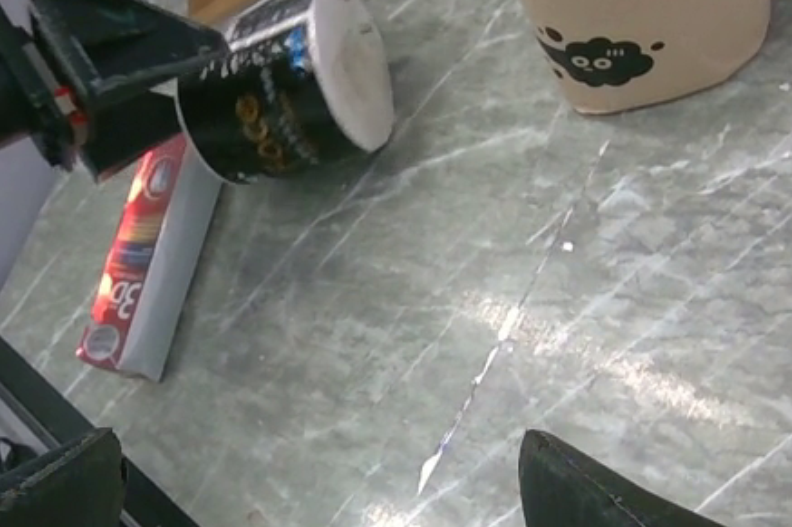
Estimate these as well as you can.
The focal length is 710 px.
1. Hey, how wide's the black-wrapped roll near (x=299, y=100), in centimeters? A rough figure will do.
13
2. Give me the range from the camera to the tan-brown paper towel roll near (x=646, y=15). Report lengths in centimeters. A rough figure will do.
30
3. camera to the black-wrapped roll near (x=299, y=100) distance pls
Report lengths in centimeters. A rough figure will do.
40
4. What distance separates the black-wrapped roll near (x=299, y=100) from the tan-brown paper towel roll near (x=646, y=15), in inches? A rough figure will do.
7
